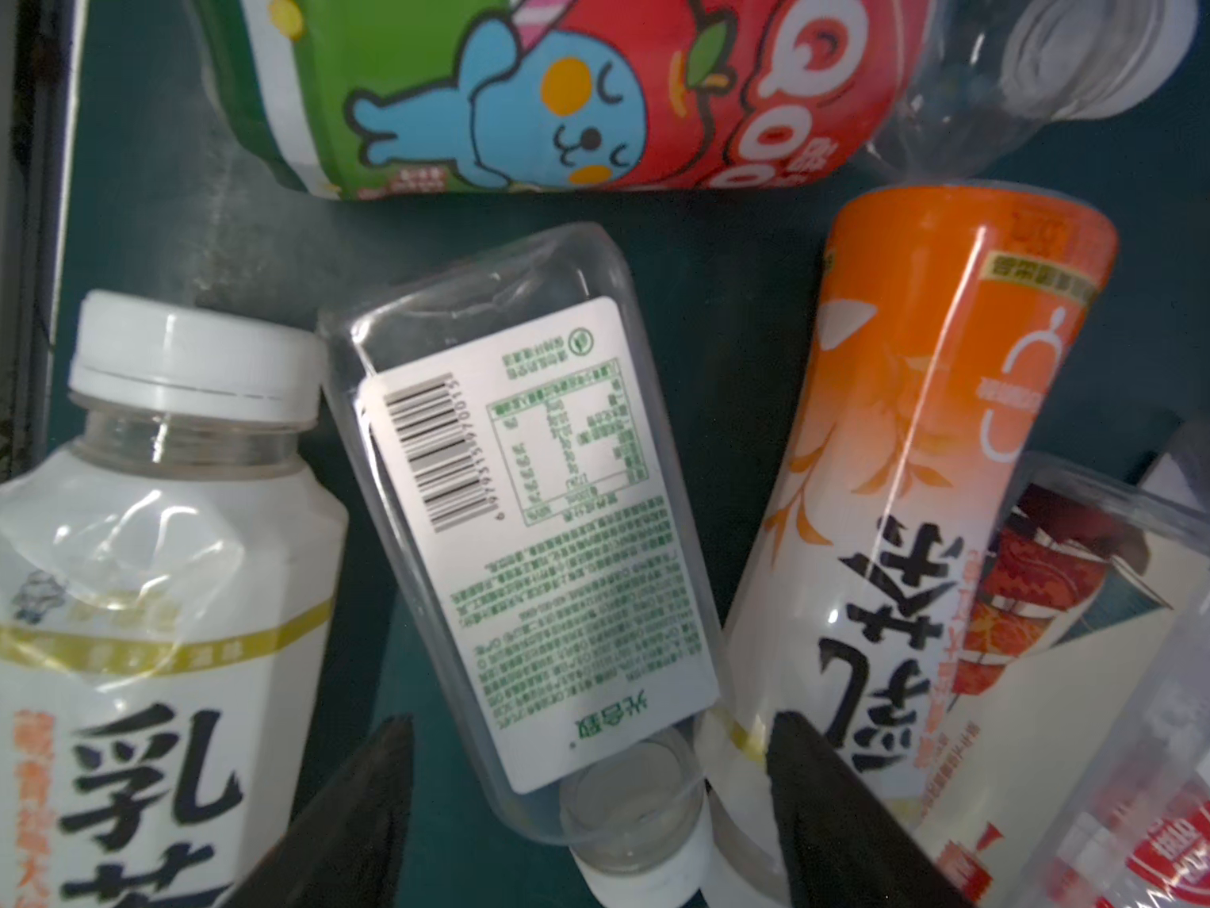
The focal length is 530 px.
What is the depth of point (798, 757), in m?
0.082
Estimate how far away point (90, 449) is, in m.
0.093
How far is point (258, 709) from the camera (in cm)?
9.9
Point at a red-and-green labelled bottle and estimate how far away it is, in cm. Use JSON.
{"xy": [600, 90], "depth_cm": 8.9}
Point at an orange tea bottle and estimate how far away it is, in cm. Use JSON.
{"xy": [929, 453], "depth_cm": 11.6}
